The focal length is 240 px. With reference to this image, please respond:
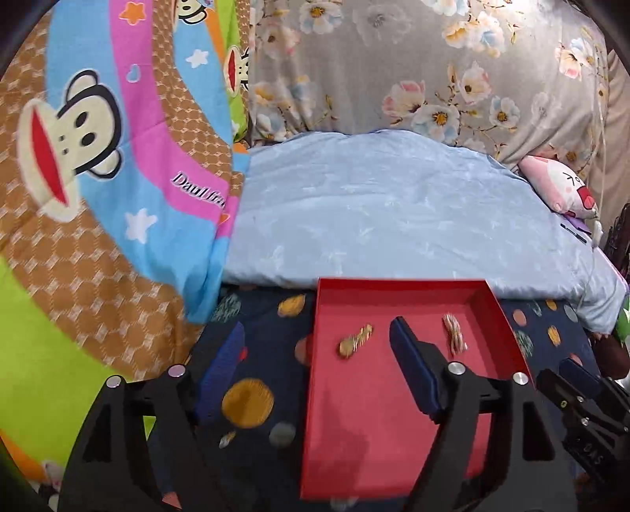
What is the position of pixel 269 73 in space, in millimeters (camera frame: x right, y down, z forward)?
(-183, -733, 756)

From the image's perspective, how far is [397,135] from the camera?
875 mm

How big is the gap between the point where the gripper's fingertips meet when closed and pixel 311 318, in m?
0.18

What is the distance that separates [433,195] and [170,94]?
661 mm

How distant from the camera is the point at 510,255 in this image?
0.36 meters

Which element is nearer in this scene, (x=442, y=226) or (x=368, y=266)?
(x=368, y=266)

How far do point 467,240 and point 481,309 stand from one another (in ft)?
0.51

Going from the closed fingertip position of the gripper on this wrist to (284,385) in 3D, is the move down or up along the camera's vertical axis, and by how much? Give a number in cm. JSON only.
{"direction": "down", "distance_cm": 10.3}

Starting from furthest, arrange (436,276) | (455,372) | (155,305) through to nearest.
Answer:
(436,276)
(155,305)
(455,372)

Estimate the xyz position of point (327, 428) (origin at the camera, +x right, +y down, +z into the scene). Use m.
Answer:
(0.011, 0.167, 0.191)

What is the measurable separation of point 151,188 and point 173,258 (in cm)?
14.5

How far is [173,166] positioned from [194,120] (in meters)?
0.14

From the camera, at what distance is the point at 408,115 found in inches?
32.66

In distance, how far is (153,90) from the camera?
311mm

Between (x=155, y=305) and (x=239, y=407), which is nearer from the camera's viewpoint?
(x=239, y=407)

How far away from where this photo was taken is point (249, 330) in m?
0.29

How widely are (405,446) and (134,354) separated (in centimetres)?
29.6

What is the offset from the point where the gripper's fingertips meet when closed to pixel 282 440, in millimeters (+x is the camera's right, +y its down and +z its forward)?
(-31, 142, 51)

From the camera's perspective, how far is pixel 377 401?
0.21 metres

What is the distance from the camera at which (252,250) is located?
0.35 m

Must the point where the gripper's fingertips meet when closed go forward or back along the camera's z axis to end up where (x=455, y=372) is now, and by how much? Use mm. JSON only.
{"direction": "back", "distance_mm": 64}

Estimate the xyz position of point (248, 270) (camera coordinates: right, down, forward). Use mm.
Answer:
(-92, 20, 327)

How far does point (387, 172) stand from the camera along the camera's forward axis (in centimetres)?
65.2

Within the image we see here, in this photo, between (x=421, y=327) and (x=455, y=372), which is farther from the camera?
(x=421, y=327)

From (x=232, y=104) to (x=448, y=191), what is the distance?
717 millimetres

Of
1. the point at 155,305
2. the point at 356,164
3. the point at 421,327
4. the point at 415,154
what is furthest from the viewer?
the point at 415,154

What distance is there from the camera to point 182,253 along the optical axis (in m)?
0.29
